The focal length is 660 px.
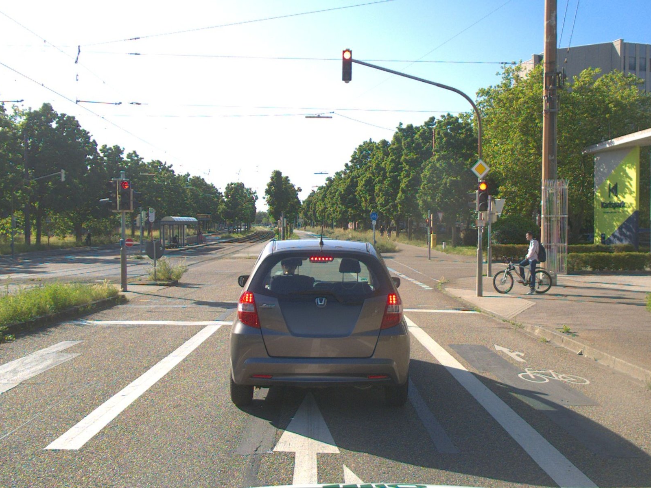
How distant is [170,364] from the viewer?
8142 millimetres

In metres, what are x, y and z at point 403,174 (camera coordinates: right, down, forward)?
(8.01, -6.75, 67.07)

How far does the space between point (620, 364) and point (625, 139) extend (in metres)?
42.5

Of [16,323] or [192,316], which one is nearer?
[16,323]

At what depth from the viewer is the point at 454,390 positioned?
690 centimetres

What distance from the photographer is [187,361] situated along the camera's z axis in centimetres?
835

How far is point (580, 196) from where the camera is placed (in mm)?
54678

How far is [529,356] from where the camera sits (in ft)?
29.8

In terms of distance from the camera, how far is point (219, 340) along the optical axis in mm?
10097

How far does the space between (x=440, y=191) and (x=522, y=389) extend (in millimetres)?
47117

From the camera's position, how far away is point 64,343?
961 centimetres

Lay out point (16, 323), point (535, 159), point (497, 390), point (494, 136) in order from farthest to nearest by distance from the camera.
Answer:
point (494, 136) > point (535, 159) > point (16, 323) > point (497, 390)

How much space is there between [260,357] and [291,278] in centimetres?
172

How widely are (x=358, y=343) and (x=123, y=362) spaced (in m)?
3.79

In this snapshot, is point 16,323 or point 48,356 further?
point 16,323

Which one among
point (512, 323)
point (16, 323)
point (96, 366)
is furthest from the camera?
point (512, 323)

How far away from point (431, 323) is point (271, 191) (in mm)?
45185

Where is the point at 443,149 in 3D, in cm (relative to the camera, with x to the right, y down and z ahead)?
(1183, -909, 6555)

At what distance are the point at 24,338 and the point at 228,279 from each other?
47.6 feet

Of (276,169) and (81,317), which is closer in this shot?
(81,317)

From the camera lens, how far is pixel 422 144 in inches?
2656

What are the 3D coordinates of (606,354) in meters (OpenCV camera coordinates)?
(3.83, 1.43, 8.85)

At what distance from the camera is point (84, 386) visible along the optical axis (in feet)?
22.7
